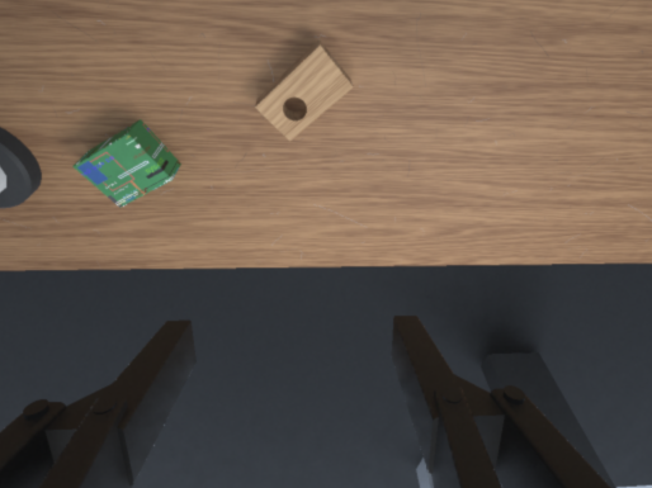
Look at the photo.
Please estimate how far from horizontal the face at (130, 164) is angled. 0 degrees
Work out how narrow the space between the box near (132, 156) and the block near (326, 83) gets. 102 mm
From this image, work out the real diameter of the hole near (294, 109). 21 mm
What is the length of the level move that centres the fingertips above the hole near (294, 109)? 6 mm
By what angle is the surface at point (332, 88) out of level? 0 degrees
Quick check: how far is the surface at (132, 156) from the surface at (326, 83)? 180 mm
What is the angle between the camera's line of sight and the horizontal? 47 degrees
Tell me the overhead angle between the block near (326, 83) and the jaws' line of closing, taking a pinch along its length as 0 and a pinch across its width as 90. 41 degrees
